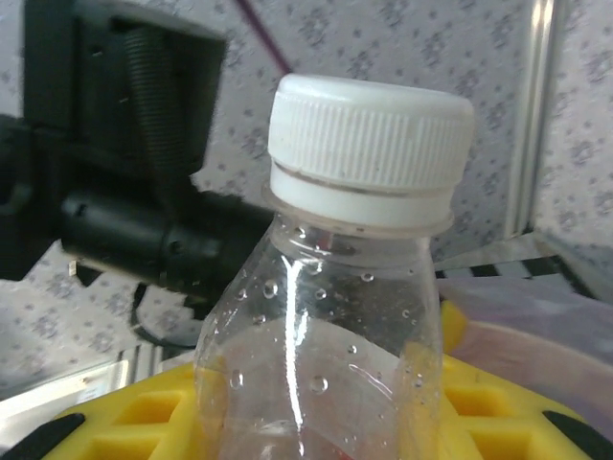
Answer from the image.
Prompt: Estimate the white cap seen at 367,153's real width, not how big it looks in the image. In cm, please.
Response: 2.4 cm

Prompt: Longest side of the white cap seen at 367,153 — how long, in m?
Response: 0.037 m

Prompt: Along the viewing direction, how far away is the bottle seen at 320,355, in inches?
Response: 2.5 in

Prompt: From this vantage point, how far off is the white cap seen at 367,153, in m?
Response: 0.062 m

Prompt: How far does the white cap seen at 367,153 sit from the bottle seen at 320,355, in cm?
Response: 3.5 cm

